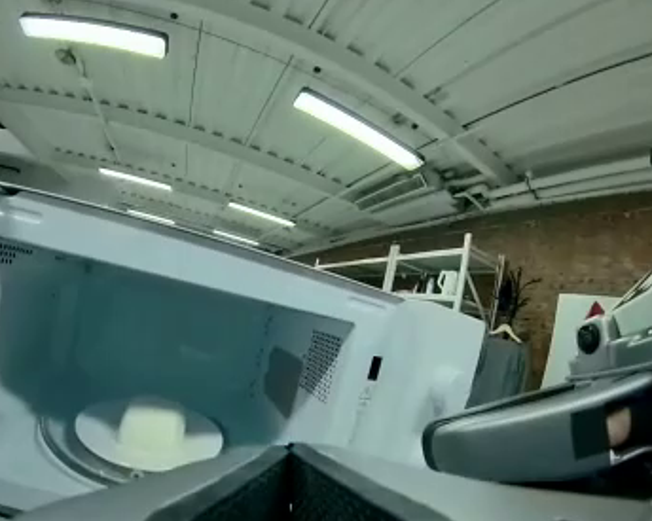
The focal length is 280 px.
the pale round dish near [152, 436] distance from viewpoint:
20 cm
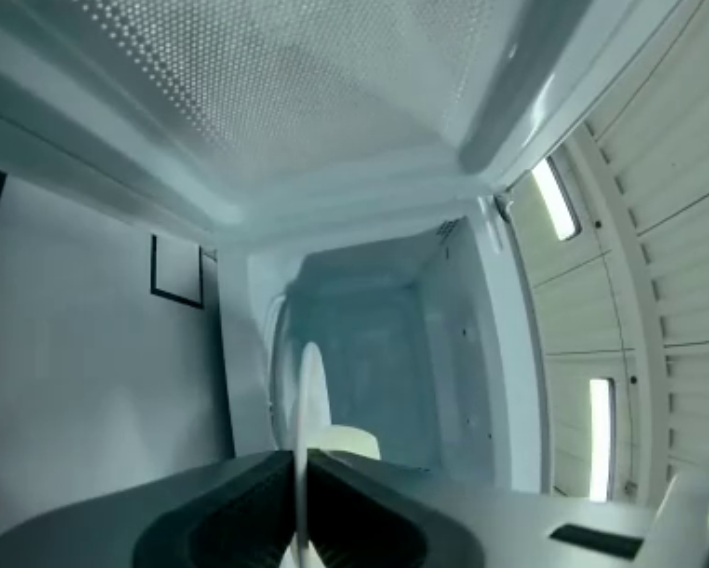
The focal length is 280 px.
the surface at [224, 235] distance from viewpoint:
18 cm
